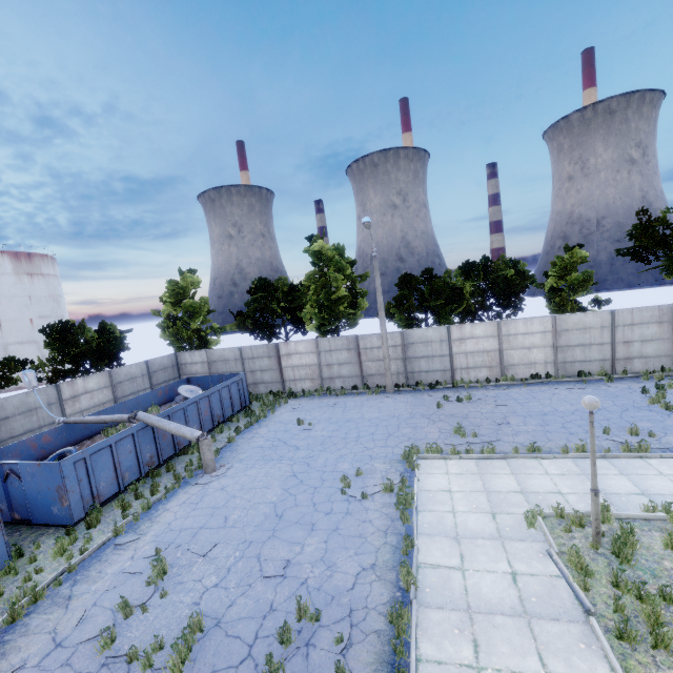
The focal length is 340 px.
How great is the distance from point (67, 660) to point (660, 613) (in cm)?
1083

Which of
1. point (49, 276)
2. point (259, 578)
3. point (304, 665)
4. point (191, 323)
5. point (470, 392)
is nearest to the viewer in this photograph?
point (304, 665)

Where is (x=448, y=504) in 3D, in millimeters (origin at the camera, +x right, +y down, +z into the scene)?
(3232, 4840, 9711)

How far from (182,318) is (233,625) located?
81.6ft

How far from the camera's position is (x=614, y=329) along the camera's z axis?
18797mm

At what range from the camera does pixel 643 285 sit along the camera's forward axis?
74.5m

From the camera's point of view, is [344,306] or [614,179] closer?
[344,306]

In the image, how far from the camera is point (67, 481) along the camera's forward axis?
35.2 ft

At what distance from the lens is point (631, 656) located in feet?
17.7

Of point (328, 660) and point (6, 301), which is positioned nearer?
point (328, 660)

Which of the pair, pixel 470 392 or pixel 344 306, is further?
pixel 344 306

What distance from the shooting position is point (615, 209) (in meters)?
79.3

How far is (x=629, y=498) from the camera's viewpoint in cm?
898

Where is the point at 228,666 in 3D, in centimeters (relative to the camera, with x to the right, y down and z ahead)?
(-193, 591, 603)

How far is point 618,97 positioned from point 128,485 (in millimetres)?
113418

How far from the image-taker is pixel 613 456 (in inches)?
431

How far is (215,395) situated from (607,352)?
73.0 feet

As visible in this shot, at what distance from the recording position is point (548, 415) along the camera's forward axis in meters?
14.8

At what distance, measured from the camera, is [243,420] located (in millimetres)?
19547

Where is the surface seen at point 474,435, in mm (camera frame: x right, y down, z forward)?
(5602, 4026, 13633)

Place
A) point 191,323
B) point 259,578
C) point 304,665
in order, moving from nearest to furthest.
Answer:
point 304,665 < point 259,578 < point 191,323

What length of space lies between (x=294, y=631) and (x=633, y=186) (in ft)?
356

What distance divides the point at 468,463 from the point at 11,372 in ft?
72.7
